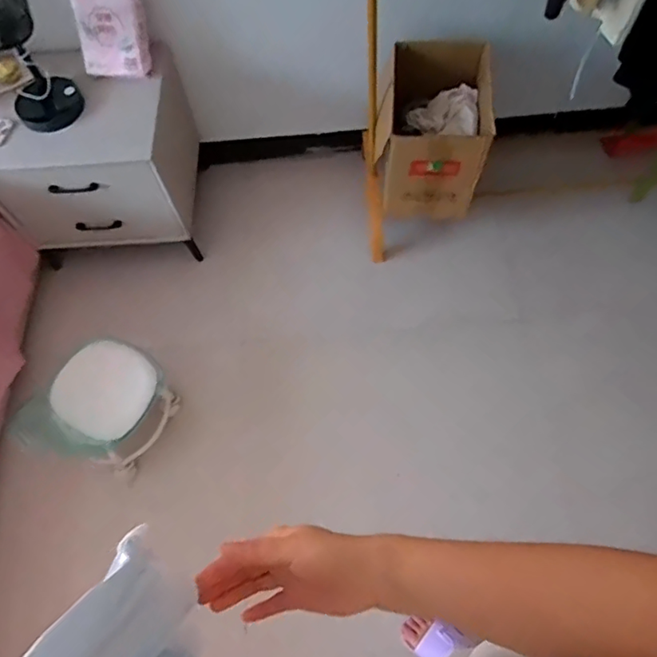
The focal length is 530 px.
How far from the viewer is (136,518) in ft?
4.288

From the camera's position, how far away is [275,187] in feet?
5.459

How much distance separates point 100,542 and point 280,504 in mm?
451

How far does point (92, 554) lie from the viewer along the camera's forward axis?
4.180 feet

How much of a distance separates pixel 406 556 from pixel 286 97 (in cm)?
148.2

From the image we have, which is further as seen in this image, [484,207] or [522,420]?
[522,420]

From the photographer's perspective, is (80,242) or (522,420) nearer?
(80,242)

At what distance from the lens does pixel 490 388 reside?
208.4 centimetres

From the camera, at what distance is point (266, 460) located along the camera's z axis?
4.689 feet

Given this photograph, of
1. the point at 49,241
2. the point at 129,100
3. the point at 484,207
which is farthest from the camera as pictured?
the point at 484,207

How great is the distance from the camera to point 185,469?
4.535ft

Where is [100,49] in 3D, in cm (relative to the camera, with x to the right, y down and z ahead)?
(-54.6, -66.7, 125.9)

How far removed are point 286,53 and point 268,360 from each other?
858 millimetres

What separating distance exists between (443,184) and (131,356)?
34.66 inches

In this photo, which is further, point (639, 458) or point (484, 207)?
point (639, 458)

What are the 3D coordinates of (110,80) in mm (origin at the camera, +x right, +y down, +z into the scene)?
(-543, -618, 1307)

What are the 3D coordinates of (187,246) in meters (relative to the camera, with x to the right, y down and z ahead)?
(-0.421, -0.245, 1.566)

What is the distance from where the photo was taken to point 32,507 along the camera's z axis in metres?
1.272

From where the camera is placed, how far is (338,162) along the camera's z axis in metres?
1.684

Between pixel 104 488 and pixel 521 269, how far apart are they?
1.537 m

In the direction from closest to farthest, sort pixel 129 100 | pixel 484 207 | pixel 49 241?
1. pixel 129 100
2. pixel 49 241
3. pixel 484 207

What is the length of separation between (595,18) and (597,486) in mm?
1595

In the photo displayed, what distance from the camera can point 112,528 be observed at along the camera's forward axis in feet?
4.248
